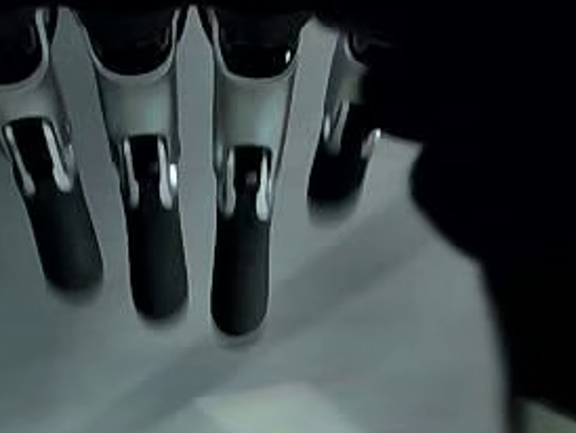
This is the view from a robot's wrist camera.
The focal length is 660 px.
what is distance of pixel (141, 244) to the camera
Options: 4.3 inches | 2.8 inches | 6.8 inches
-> 6.8 inches
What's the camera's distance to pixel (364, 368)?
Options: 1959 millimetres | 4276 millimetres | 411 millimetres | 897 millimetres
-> 411 millimetres
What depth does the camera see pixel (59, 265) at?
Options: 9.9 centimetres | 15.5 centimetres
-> 15.5 centimetres
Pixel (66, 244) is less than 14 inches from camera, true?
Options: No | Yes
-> Yes
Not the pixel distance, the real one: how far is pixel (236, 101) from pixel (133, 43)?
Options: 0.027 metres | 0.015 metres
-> 0.027 metres
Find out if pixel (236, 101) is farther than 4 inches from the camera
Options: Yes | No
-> Yes
